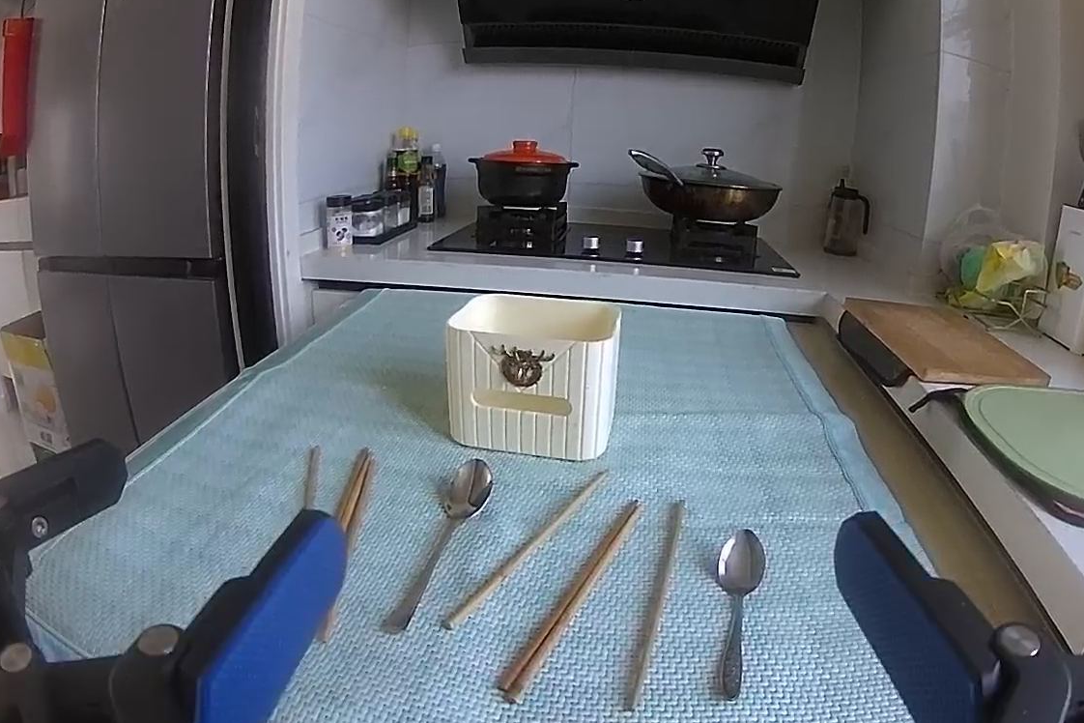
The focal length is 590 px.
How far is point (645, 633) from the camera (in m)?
0.367
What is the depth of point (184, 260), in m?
1.087
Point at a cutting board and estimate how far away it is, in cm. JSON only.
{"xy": [937, 342], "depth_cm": 72.9}
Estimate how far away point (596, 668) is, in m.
0.337
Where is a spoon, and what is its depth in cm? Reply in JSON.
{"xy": [470, 481], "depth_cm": 50.1}
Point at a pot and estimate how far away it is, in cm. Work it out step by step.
Location: (513, 176)
Edges: (477, 173), (568, 173)
Span in pixels = 568 - 477 = 91 px
True span ≈ 20.7 cm
Distance from the camera = focal length × true span / span in pixels = 590 × 20.7 / 91 = 134.2 cm
